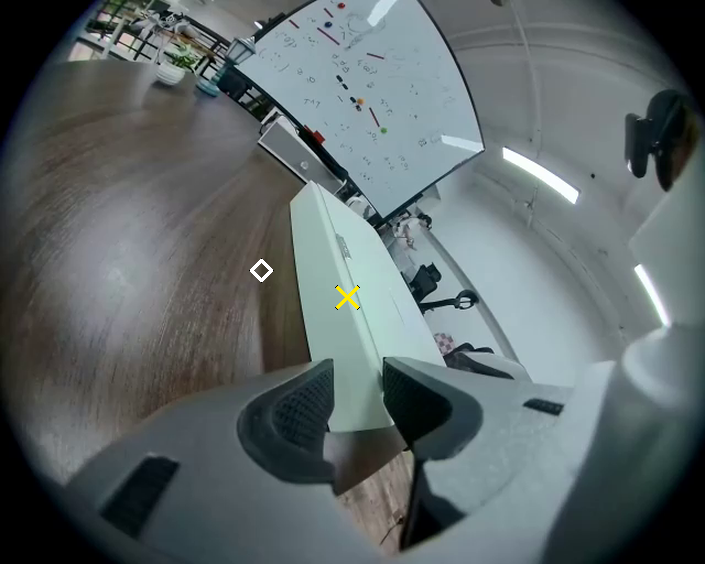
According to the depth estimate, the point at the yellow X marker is 128 mm from the camera.
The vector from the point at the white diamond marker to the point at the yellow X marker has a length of 82 mm.
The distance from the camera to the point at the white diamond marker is 138 mm.
